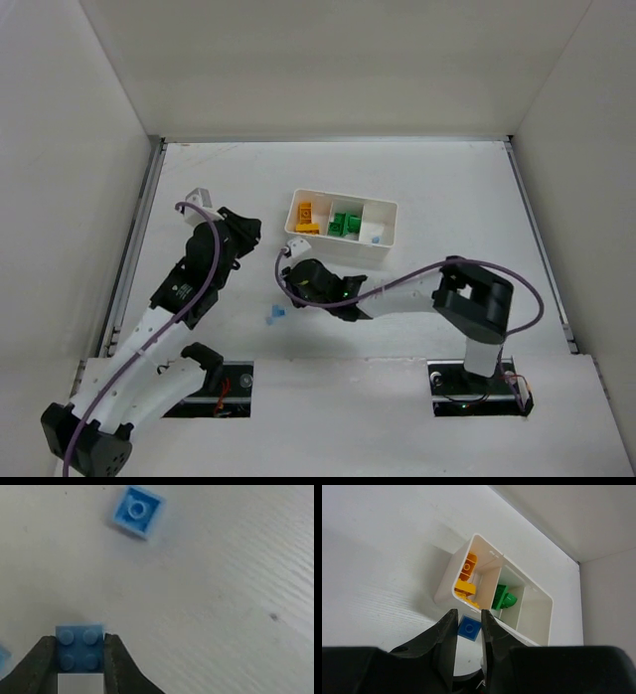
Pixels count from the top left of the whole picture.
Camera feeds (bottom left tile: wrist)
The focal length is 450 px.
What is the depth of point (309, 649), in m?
0.161
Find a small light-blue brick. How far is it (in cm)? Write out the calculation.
Pixel: (79, 637)
Edge pixels: (79, 625), (79, 673)
Apparent size = 673 − 625 = 48 px
Real size ≈ 1.5 cm
Depth = focal length × real size ÷ apparent size = 450 × 1.5 ÷ 48 = 14.1 cm
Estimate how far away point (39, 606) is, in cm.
18.1
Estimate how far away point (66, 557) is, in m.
0.180
